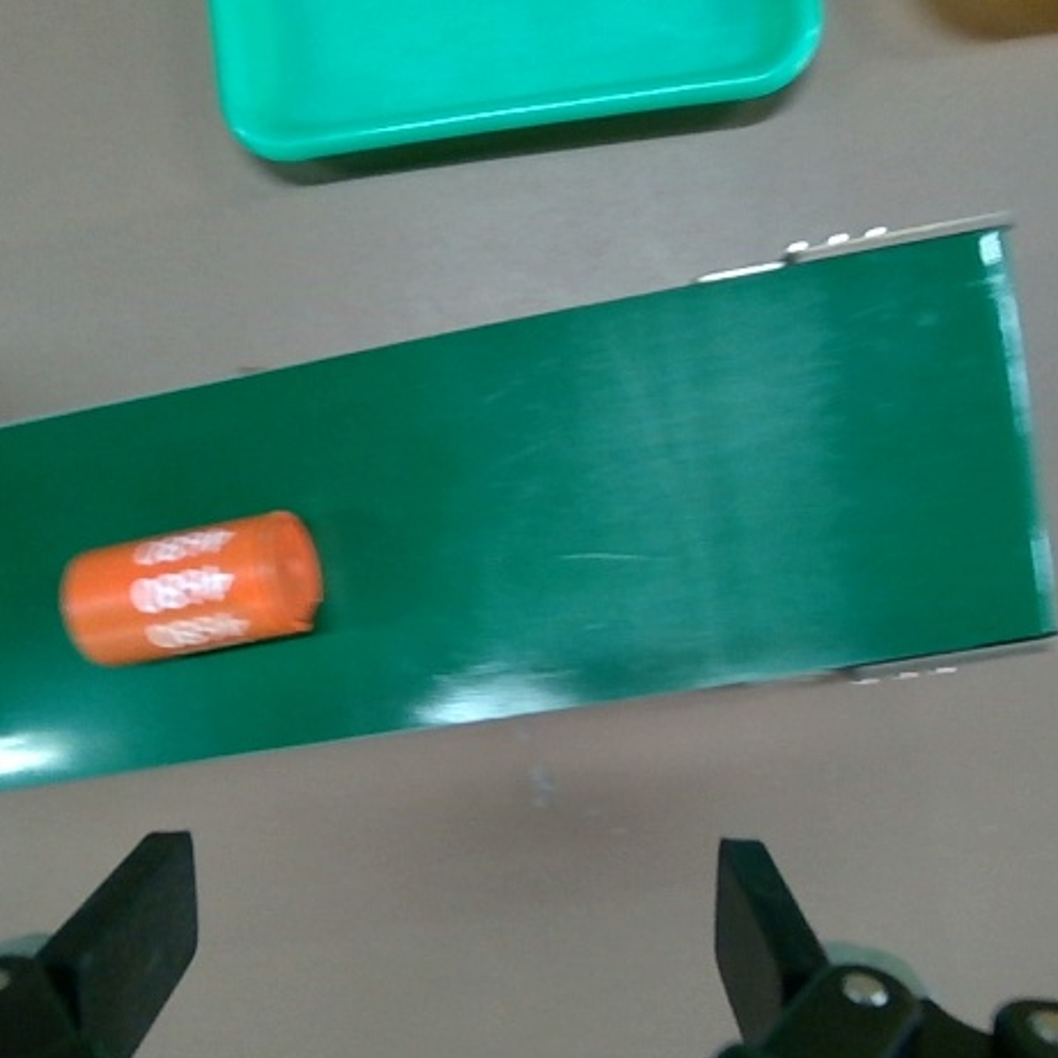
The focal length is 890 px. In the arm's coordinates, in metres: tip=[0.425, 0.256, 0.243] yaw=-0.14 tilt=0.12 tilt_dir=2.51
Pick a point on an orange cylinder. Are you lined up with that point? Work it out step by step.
Orange cylinder: at (237, 581)
Spot straight below the gripper: (540, 668)
Error right in the picture ≈ -0.105 m
Error up in the picture ≈ 0.037 m
Picture right, in the arm's axes = (cos(yaw), sin(yaw)) = (cos(-0.14), sin(-0.14)) = (0.990, -0.140)
Picture up, in the arm's axes = (-sin(yaw), cos(yaw)) = (0.140, 0.990)
Move = error right × picture right + error up × picture up = -0.105 × (0.990, -0.140) + 0.037 × (0.140, 0.990) = (-0.099, 0.051) m
Target = tip + move = (0.425, 0.256) + (-0.099, 0.051) = (0.326, 0.307) m
Length of the move = √((-0.099)² + 0.051²) = 0.111 m
Lined up (within 0.02 m)? 0.111 ≥ 0.02, so no
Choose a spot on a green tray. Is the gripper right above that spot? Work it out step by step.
Green tray: at (329, 69)
Spot straight below the gripper: (540, 668)
Error right in the picture ≈ -0.097 m
Error up in the picture ≈ 0.257 m
Picture right, in the arm's axes = (cos(yaw), sin(yaw)) = (cos(-0.14), sin(-0.14)) = (0.990, -0.140)
Picture up, in the arm's axes = (-sin(yaw), cos(yaw)) = (0.140, 0.990)
Move = error right × picture right + error up × picture up = -0.097 × (0.990, -0.140) + 0.257 × (0.140, 0.990) = (-0.060, 0.268) m
Target = tip + move = (0.425, 0.256) + (-0.060, 0.268) = (0.365, 0.524) m
Length of the move = √((-0.060)² + 0.268²) = 0.275 m
Lined up (within 0.02 m)? 0.275 ≥ 0.02, so no
